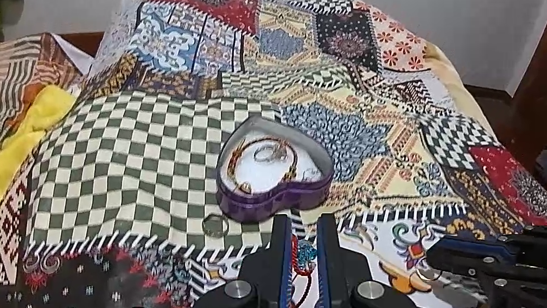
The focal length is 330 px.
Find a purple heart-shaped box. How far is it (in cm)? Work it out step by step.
Position in the image: (274, 190)
Endpoints: (218, 159), (327, 196)
Size in the image = √((327 - 218)² + (196 - 159)²) = 115 px
True size ≈ 9.9 cm
Distance = focal length · true size / size in the image = 330 · 9.9 / 115 = 28.4 cm
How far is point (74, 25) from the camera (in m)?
1.227
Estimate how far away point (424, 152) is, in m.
0.354
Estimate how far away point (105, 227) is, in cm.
21.4
